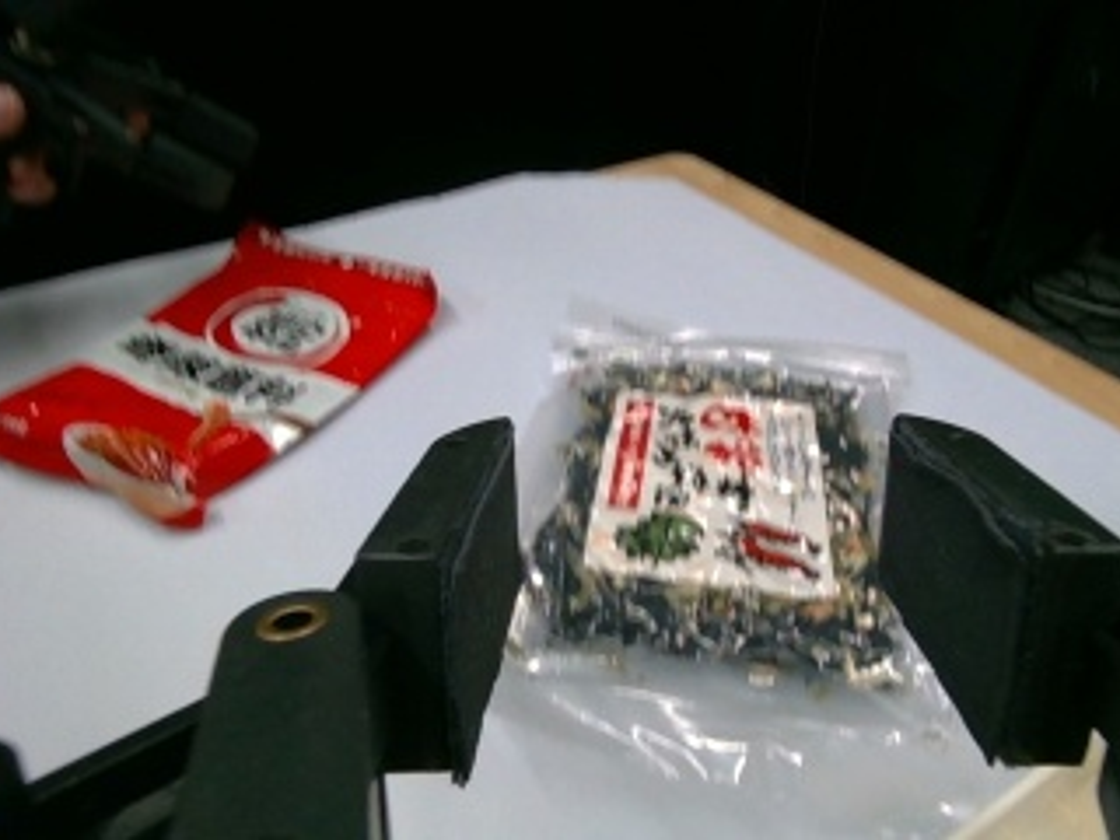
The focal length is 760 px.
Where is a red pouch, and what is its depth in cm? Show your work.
Location: (190, 397)
Edge pixels: (60, 475), (401, 267)
Span in pixels = sqrt((401 - 60)^2 + (475 - 267)^2) = 399 px
Physical span ≈ 21.1 cm
Distance from the camera = focal length * physical span / span in pixels = 760 * 21.1 / 399 = 40.2 cm
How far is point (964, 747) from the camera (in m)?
0.257
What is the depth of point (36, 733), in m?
0.259
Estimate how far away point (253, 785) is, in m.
0.048
